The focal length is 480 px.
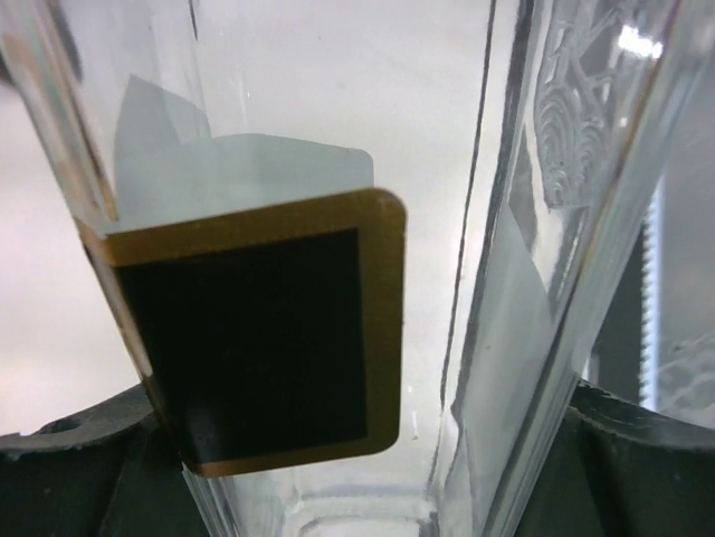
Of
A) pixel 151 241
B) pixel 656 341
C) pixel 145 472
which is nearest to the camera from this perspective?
pixel 151 241

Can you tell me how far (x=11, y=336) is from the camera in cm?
38.2

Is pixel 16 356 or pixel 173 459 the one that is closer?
pixel 173 459

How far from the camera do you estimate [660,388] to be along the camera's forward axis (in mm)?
401

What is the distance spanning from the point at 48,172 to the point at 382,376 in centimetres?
44.7

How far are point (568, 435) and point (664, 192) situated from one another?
0.445 metres

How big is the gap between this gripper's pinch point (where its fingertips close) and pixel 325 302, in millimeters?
100

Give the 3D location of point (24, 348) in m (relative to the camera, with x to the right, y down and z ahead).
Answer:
(-0.260, 0.062, 0.381)

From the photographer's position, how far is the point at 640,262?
42.0cm

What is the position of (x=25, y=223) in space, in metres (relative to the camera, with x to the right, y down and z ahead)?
(-0.271, -0.037, 0.399)

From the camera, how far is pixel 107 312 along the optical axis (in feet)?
1.280

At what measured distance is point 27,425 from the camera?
37.1 centimetres

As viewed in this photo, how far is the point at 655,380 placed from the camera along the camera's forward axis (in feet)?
1.318

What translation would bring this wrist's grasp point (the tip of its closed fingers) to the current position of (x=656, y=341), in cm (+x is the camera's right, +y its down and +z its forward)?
(25.6, 4.4, 25.9)

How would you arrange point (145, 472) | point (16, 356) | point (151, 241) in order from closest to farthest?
point (151, 241)
point (145, 472)
point (16, 356)

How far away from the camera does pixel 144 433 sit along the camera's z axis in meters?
0.074

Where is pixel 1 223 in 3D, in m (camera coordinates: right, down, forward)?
(-0.289, -0.037, 0.398)

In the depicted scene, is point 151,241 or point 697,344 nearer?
point 151,241

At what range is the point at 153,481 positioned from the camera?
7.5cm

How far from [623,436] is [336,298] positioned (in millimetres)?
44

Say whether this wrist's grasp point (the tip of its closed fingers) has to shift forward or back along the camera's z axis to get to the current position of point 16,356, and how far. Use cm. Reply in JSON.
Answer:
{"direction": "forward", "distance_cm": 23.1}

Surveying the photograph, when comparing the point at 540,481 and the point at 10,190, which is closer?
the point at 540,481

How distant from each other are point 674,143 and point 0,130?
0.599 m

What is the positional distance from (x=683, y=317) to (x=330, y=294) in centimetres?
46.6

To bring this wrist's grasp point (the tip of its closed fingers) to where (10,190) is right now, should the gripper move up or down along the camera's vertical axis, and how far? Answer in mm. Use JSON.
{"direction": "up", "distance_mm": 83}

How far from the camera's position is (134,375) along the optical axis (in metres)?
0.382

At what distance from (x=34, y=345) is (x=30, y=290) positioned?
0.044 m
